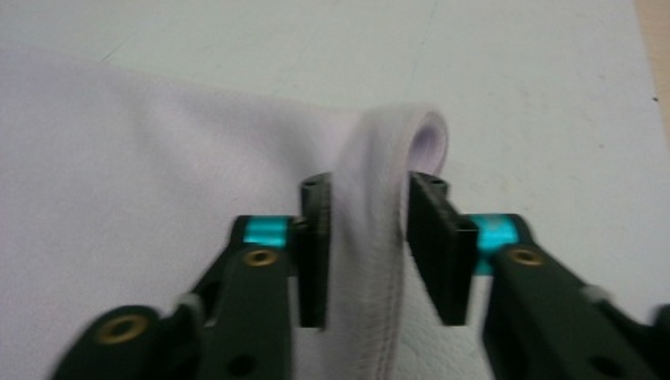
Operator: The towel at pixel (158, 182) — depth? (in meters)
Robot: 0.16 m
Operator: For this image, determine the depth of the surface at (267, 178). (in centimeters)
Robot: 15 cm
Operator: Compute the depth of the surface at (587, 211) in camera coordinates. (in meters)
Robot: 0.14 m
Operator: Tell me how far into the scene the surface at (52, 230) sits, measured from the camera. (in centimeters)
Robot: 15 cm
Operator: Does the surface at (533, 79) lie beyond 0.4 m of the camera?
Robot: no
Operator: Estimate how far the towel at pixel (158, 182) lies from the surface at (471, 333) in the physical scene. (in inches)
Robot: 6 in
